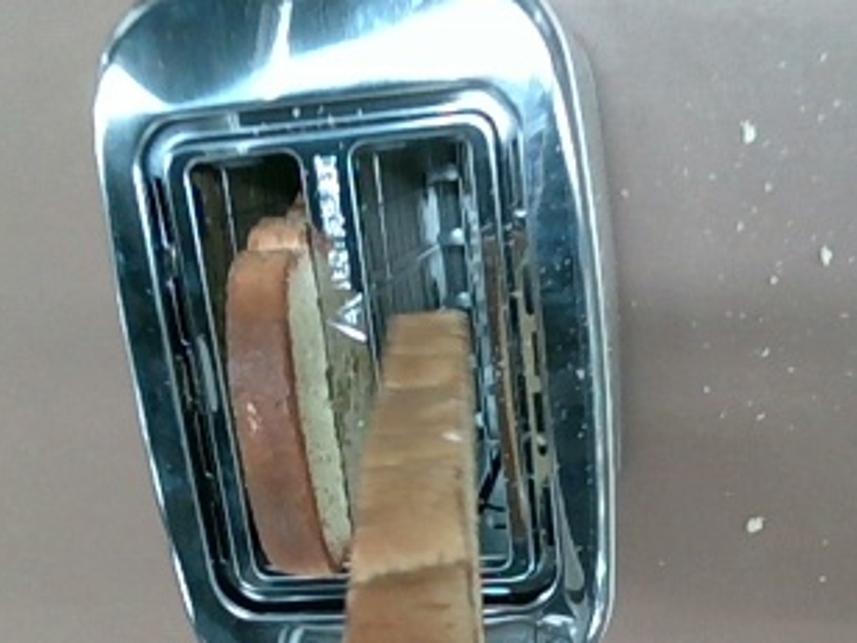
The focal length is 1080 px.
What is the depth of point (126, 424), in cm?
55.3
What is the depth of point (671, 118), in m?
0.478
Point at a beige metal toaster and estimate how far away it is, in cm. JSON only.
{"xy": [349, 318], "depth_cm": 33.7}
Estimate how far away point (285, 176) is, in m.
0.344
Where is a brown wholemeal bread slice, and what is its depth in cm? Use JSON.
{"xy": [415, 585], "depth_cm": 12.9}
